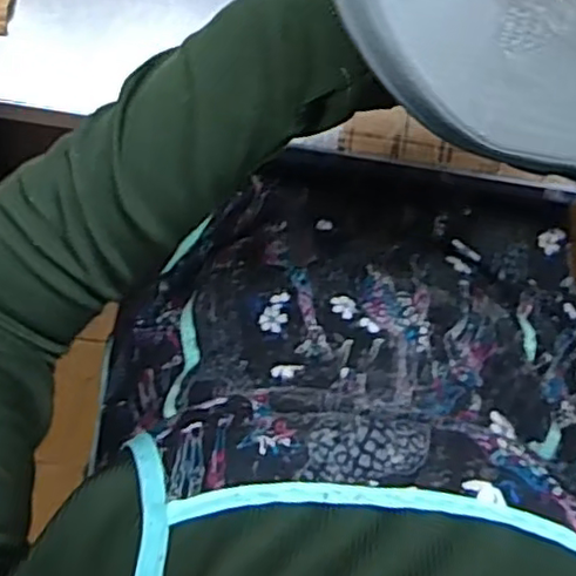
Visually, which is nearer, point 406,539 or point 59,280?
point 406,539

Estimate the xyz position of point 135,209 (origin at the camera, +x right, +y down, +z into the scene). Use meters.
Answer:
(-0.066, -0.034, 0.319)

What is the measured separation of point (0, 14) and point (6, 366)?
27.8 cm

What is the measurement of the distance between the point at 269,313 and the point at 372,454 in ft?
0.690

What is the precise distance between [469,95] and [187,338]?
1.017ft

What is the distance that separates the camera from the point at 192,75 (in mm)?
297

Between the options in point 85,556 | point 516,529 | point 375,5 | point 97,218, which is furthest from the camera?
point 97,218

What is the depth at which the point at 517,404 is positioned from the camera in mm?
506

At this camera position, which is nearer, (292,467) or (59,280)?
(292,467)

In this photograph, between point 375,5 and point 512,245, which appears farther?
point 512,245

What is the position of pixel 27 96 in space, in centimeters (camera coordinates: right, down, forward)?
(-17.8, -13.1, 49.8)

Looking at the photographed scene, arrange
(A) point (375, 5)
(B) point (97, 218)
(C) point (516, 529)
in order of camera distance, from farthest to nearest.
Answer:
(B) point (97, 218), (C) point (516, 529), (A) point (375, 5)

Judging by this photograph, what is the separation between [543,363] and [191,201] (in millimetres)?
317

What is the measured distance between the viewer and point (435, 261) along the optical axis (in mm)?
526

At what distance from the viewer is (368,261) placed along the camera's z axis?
1.626 ft

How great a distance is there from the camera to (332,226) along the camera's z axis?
0.594m

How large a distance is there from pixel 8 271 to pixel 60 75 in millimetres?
212

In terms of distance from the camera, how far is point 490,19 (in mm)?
219

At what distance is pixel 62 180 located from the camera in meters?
0.325

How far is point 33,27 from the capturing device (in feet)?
1.597

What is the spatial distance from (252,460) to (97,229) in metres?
0.123

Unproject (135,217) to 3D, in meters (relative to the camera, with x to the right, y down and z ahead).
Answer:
(-0.066, -0.031, 0.321)

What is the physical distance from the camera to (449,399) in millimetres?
441
